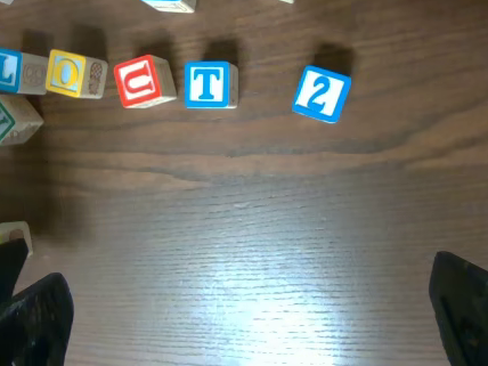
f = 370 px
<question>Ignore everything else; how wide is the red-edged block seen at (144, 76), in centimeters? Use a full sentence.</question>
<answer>A grasp on the red-edged block seen at (144, 76) requires a jaw opening of about 3.9 centimeters.</answer>
